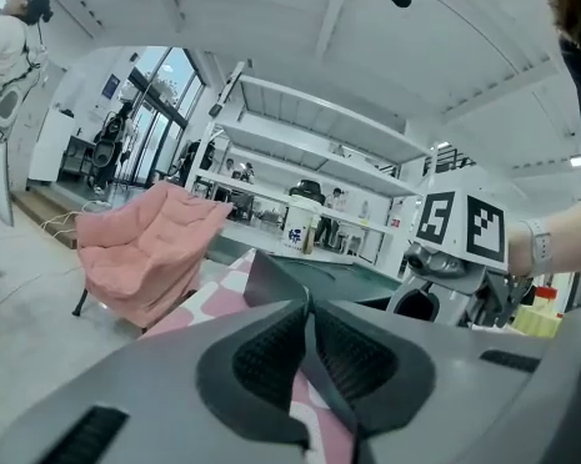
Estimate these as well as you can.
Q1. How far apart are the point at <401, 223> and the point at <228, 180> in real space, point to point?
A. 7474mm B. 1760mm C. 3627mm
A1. B

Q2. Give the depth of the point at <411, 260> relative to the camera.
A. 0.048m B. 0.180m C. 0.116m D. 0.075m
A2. B

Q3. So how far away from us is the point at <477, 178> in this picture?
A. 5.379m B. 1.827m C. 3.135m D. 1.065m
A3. C

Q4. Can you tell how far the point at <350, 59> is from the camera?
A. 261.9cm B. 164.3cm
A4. B

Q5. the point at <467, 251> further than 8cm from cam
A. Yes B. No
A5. A

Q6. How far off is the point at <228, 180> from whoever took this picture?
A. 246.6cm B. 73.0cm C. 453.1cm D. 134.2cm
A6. D

